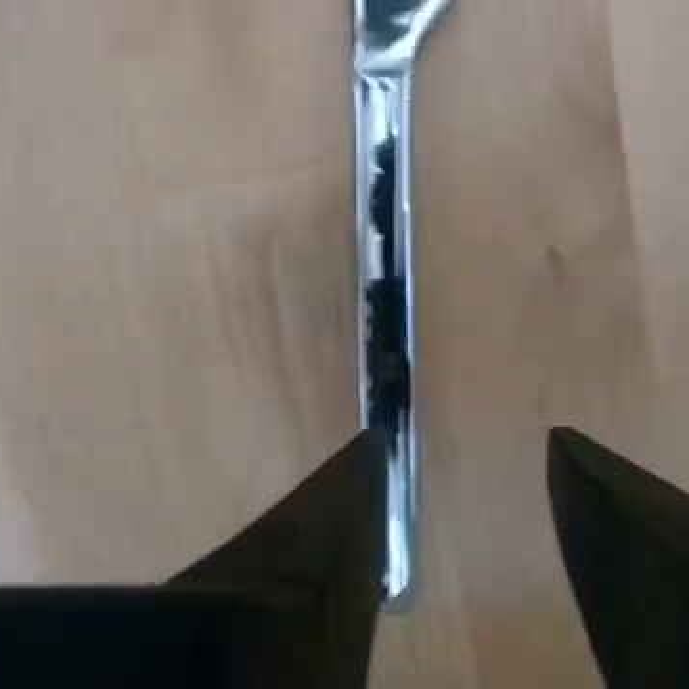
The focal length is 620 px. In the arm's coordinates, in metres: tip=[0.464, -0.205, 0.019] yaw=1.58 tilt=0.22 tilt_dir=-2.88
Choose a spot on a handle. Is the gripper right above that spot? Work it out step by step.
Handle: at (385, 88)
Spot straight below the gripper: (459, 429)
Gap right in the image ≈ -0.014 m
Gap up in the image ≈ 0.063 m
Image right, in the arm's axes = (cos(yaw), sin(yaw)) = (cos(1.58), sin(1.58)) = (-0.009, 1.000)
Image up, in the arm's axes = (-sin(yaw), cos(yaw)) = (-1.000, -0.009)
Move = gap right · image right + gap up · image up = -0.014 · (-0.009, 1.000) + 0.063 · (-1.000, -0.009) = (-0.063, -0.015) m
Goal = tip + move = (0.464, -0.205) + (-0.063, -0.015) = (0.401, -0.220) m
Length of the move = √((-0.063)² + (-0.015)²) = 0.065 m
Lined up (within 0.02 m)? 0.065 ≥ 0.02, so no
